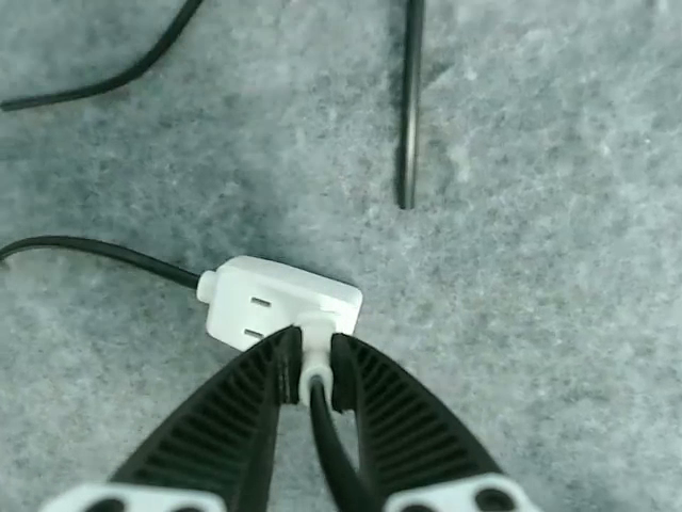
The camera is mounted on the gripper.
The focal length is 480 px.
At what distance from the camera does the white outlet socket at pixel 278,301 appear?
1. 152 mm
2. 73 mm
1.
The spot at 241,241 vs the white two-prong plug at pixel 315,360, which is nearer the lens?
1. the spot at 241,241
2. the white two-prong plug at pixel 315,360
2.
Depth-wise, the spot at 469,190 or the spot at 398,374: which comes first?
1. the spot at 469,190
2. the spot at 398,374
2.
